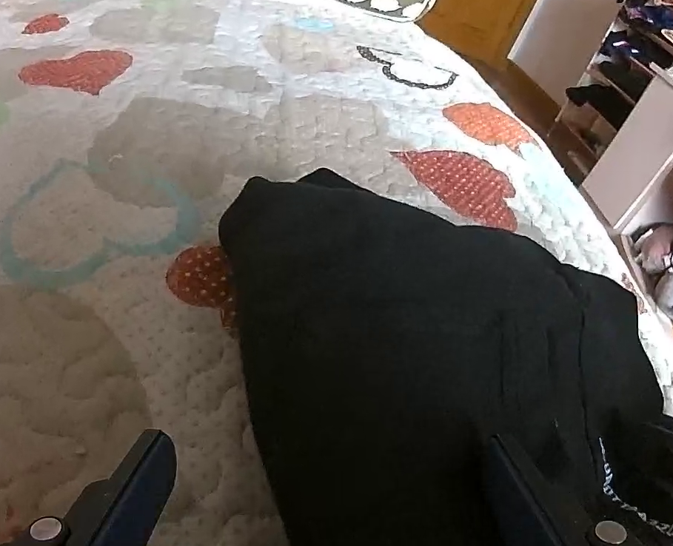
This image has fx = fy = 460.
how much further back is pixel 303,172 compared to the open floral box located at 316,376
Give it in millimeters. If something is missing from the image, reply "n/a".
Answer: n/a
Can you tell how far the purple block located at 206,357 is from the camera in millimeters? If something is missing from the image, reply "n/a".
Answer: n/a
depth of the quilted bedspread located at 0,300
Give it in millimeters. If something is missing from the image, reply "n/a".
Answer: 143 mm
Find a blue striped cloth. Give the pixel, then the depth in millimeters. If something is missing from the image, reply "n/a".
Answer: n/a
